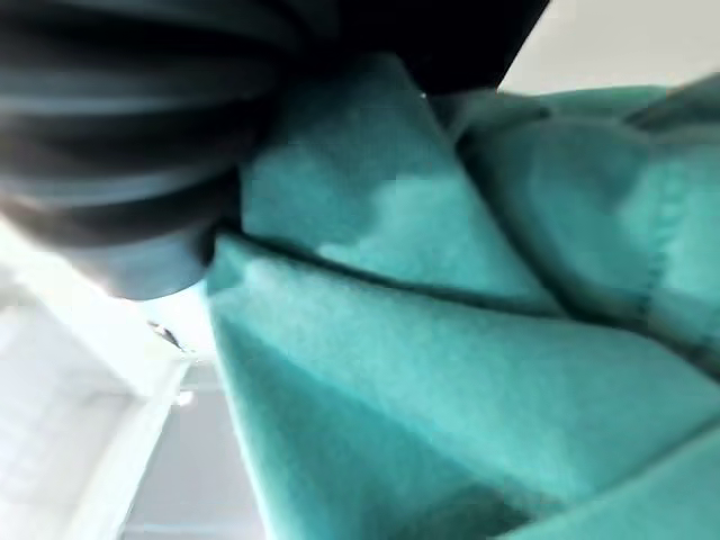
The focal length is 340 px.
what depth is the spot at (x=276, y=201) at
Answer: That's 0.077 meters.
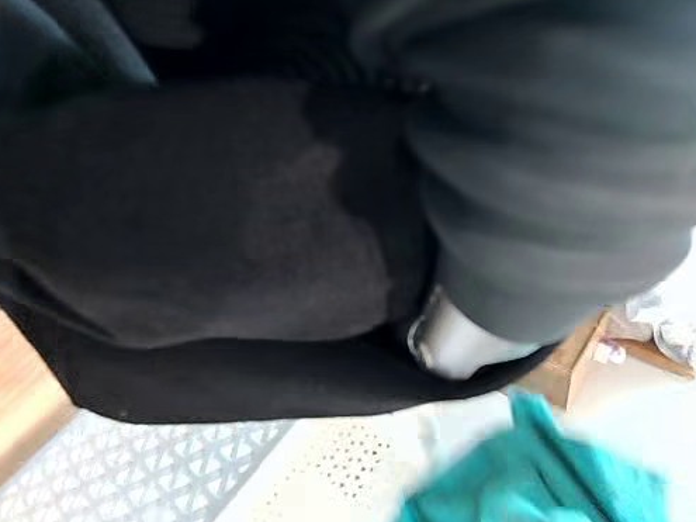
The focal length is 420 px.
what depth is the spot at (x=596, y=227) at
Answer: That's 0.068 meters.
